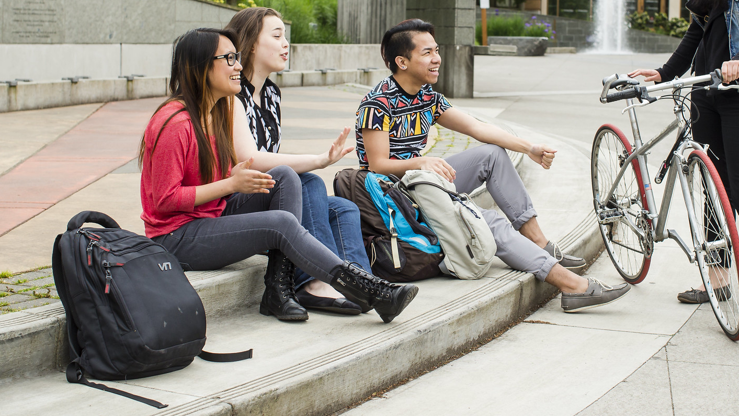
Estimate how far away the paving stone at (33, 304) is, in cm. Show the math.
Opposite edges: (9, 308), (58, 298)
Actual size ~ 19.2 cm
Size in pixels = sqrt((58 - 9)**2 + (308 - 298)**2) = 50 px
Focal length ~ 880 px
Distance from the camera = focal length * actual size / size in pixels = 880 * 19.2 / 50 = 337.9 cm
